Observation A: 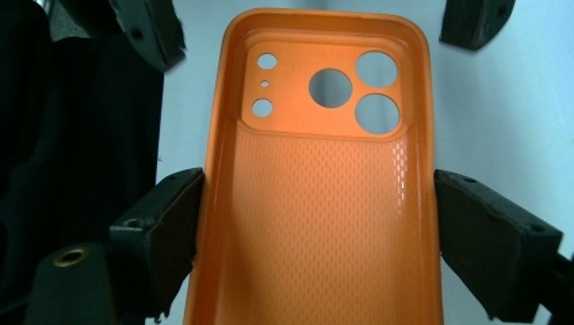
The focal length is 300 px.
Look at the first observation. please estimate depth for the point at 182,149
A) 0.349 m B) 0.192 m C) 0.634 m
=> B
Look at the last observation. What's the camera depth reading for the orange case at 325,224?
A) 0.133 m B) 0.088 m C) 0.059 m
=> B
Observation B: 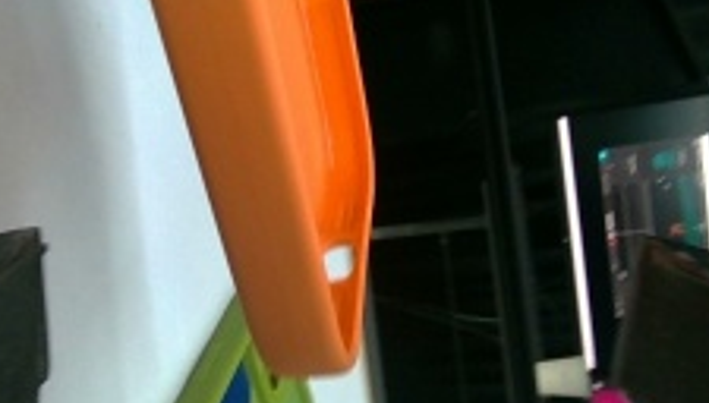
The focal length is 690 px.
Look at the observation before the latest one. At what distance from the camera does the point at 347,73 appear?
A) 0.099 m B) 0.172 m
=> A
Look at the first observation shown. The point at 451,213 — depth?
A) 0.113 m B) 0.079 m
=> B
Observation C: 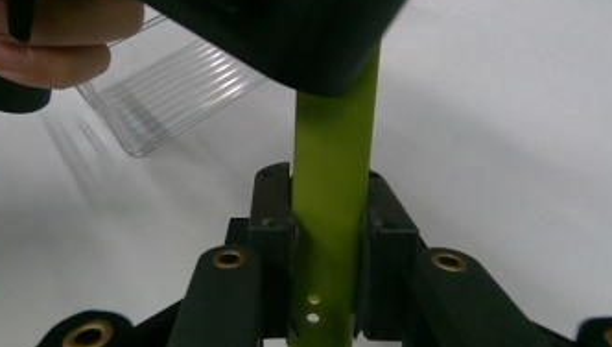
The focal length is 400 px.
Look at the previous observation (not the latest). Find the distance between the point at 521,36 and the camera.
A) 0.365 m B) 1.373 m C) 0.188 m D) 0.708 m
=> B
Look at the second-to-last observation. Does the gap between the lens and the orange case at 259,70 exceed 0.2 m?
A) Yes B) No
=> B
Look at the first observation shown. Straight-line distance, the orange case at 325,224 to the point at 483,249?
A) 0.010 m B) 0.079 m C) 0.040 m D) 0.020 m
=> C
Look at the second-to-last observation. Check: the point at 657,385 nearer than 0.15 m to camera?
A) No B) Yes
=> B
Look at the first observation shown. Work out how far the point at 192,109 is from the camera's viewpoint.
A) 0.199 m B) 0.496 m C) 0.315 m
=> A
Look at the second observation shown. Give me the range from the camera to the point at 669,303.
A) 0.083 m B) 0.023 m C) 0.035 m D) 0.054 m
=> A
